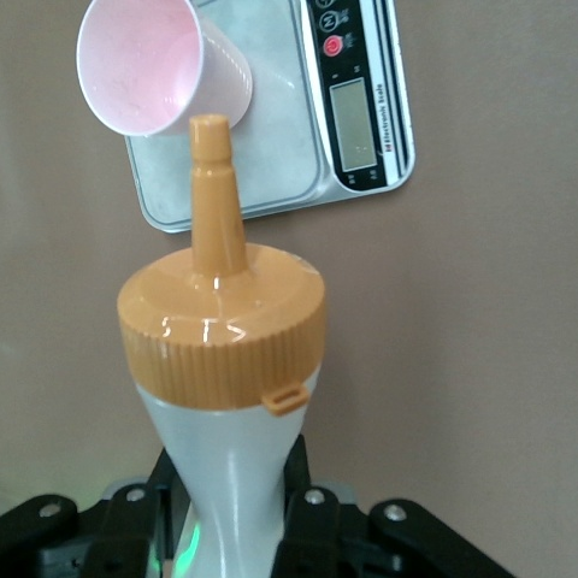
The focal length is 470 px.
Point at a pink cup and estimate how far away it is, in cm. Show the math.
Location: (159, 66)
Endpoints: (77, 68), (248, 68)
Size in pixels = 248 - 77 = 171 px
Real size ≈ 9.7 cm
Depth = focal length · real size / size in pixels = 470 · 9.7 / 171 = 26.7 cm
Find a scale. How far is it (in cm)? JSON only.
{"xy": [322, 137], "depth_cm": 30.4}
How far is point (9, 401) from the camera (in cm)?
52.6
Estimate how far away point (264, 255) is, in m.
0.120
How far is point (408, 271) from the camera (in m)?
0.325
